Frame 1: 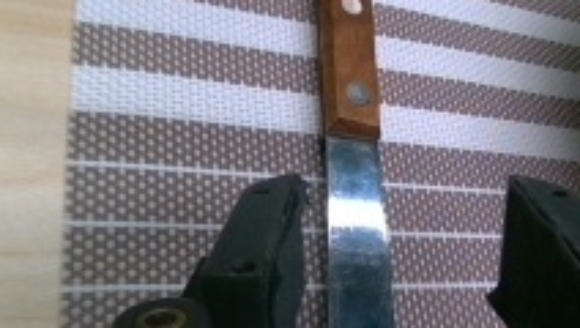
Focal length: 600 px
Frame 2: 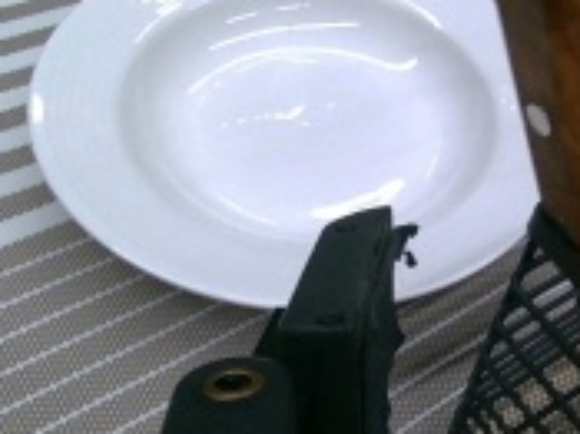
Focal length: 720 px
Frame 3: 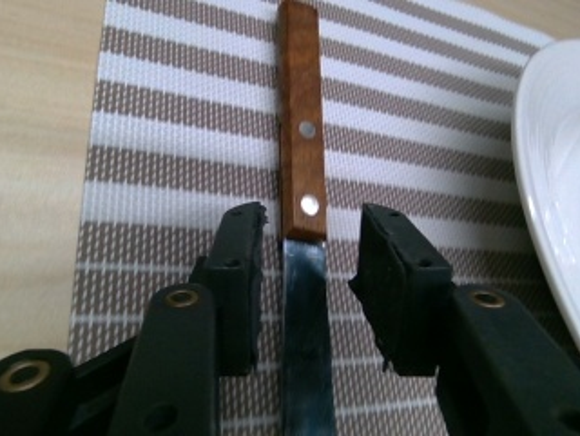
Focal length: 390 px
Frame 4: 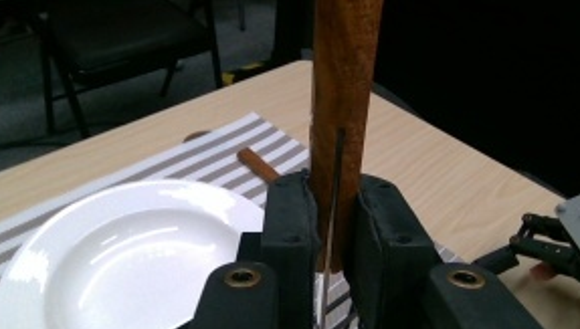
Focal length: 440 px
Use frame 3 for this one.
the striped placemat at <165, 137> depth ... 12 centimetres.
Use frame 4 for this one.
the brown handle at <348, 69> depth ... 8 centimetres.
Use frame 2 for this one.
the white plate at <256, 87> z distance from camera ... 33 centimetres.
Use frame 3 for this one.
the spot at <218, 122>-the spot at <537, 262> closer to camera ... The spot at <218, 122>.
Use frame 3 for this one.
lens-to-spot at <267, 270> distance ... 11 centimetres.
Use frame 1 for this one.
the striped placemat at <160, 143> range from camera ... 13 centimetres.
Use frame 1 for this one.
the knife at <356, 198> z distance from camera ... 13 centimetres.
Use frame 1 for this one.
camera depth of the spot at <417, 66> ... 16 centimetres.
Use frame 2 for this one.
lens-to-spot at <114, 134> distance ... 29 centimetres.
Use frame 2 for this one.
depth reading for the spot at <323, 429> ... 8 centimetres.
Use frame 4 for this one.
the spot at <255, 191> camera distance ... 44 centimetres.
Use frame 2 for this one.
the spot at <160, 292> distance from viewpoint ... 28 centimetres.
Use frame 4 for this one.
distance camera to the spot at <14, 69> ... 180 centimetres.
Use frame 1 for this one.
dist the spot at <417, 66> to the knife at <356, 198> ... 5 centimetres.
